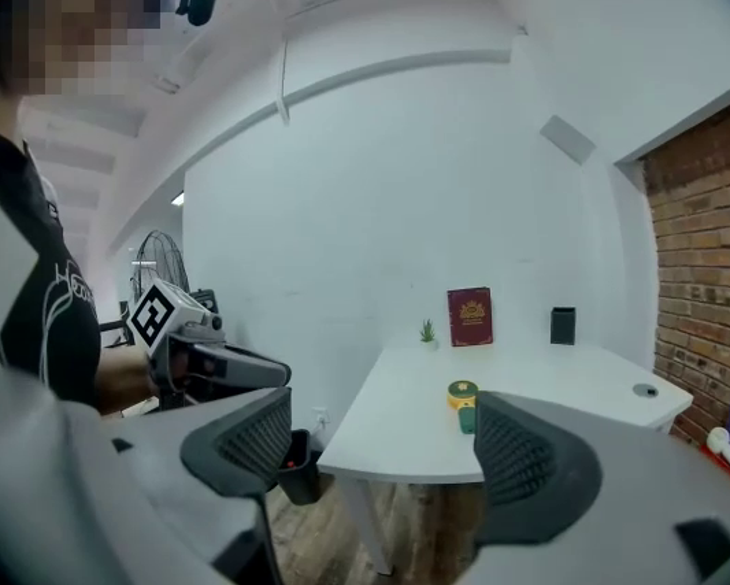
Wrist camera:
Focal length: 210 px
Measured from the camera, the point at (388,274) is 33.3 inches away.
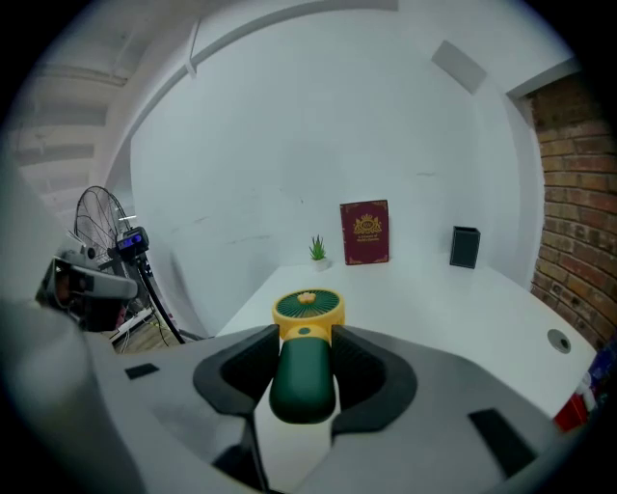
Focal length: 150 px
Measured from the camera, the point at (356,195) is 19.1 inches away.
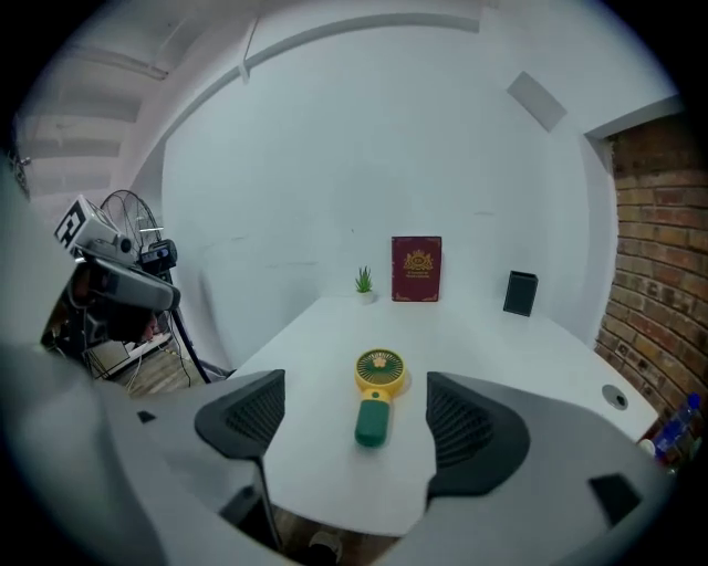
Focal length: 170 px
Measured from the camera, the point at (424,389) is 8.8 inches away.
